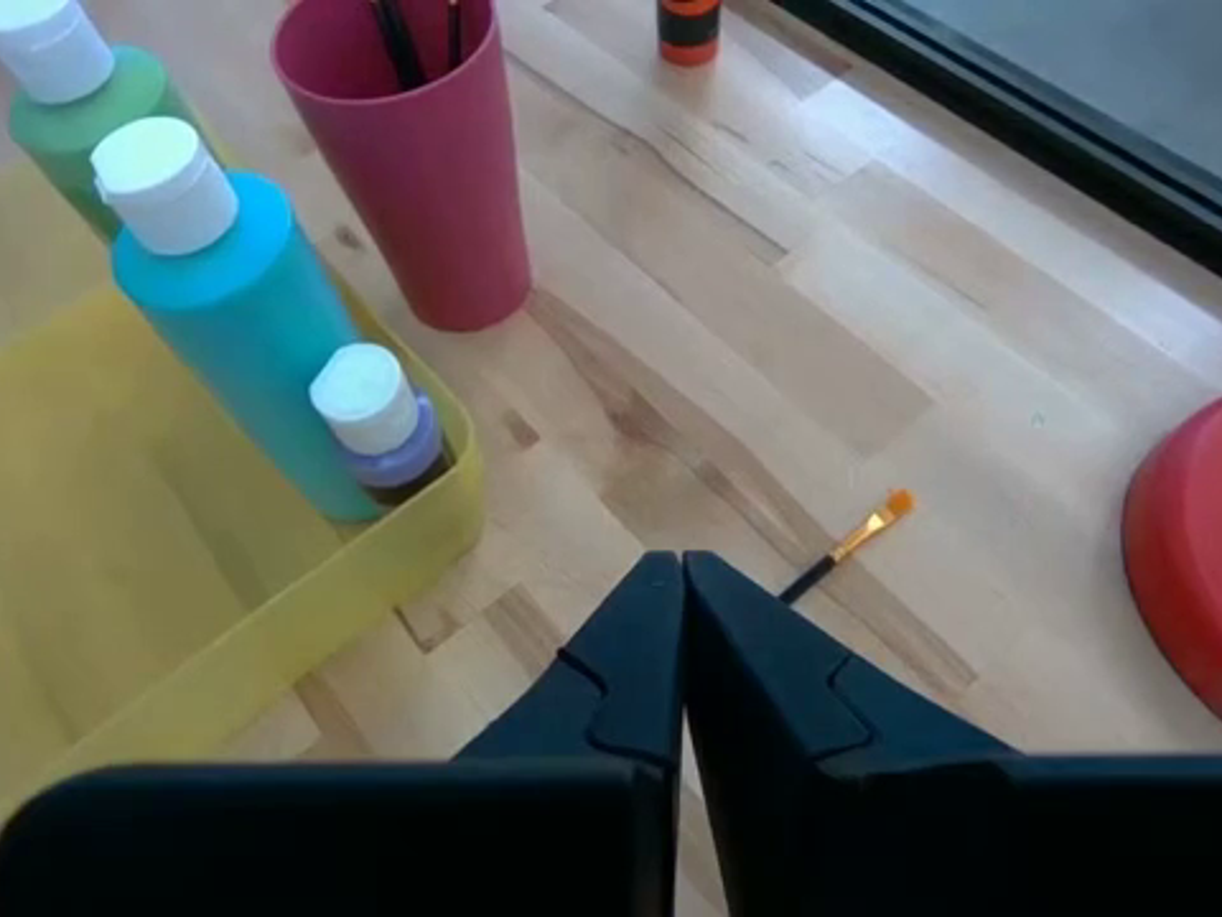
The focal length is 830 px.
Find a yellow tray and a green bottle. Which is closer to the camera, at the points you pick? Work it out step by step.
Yellow tray: at (103, 584), depth ≈ 32.3 cm
Green bottle: at (98, 87), depth ≈ 24.6 cm
Depths: 24.6 < 32.3
Answer: green bottle
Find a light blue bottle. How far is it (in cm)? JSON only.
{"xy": [217, 268], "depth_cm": 21.0}
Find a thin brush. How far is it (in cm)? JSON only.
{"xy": [902, 505], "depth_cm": 31.5}
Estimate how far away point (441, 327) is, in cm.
36.8
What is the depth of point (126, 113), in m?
0.249
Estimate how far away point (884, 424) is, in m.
0.333
